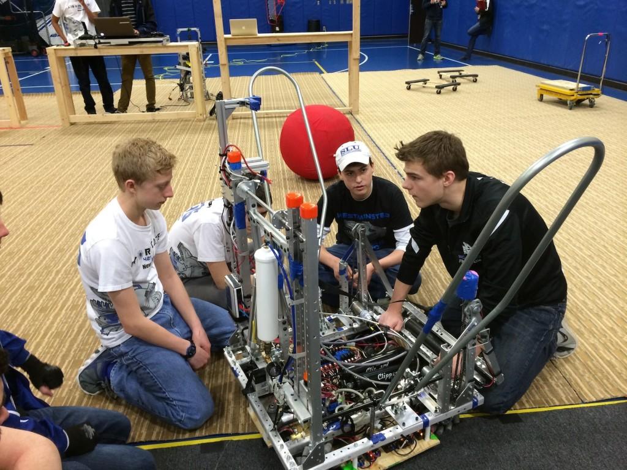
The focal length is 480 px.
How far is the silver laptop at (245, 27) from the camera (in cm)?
628.9
